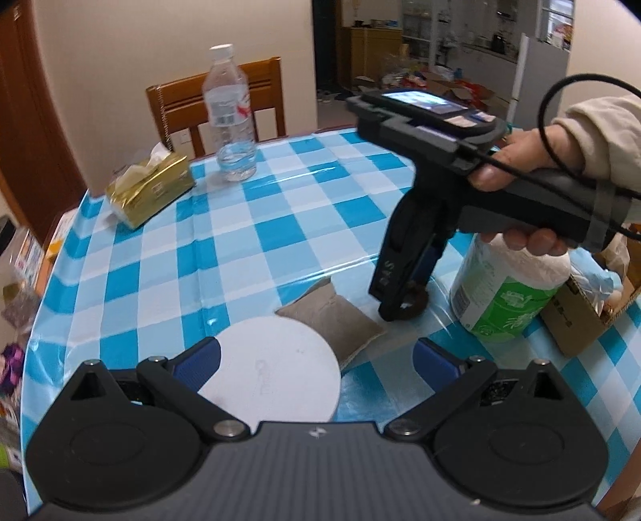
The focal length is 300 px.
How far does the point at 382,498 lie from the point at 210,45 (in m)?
2.035

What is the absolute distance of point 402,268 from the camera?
7.44 inches

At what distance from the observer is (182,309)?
0.300m

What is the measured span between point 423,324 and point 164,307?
0.907 feet

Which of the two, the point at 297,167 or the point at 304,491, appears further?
the point at 297,167

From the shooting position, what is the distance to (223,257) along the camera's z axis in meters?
0.349

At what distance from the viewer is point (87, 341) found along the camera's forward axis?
269 millimetres

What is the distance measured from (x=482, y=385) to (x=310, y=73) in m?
2.174

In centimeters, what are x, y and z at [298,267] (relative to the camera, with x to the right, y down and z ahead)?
(-2.1, -0.2, 33.5)

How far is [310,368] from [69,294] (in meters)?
0.370

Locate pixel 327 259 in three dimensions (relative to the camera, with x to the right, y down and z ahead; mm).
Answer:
(12, -12, 343)

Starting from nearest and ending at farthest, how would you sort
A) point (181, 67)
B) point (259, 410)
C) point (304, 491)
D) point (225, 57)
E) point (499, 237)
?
point (304, 491), point (259, 410), point (499, 237), point (225, 57), point (181, 67)

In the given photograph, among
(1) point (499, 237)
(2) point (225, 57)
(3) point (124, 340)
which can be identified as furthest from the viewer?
(2) point (225, 57)

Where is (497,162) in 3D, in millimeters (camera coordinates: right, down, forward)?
(96, -57, 131)

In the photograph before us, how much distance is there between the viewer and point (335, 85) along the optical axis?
3.343 m

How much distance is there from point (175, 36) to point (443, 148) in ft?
6.353

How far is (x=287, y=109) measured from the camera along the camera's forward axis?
1.891 m

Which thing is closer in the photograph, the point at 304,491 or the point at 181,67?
the point at 304,491

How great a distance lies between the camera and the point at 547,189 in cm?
12.6

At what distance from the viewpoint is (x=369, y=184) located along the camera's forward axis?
0.440m

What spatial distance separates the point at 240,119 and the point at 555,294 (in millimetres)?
458

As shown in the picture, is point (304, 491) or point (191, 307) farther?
point (191, 307)

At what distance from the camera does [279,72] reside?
714 millimetres
